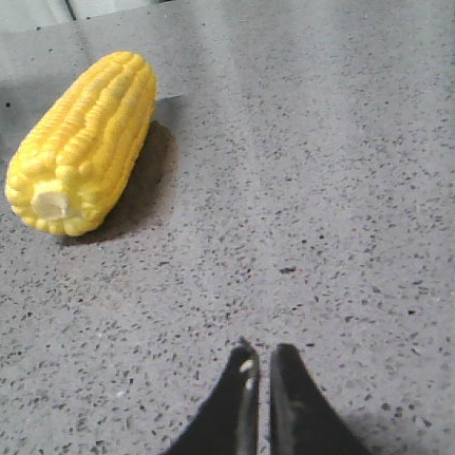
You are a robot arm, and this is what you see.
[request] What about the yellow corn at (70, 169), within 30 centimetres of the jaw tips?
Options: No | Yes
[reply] Yes
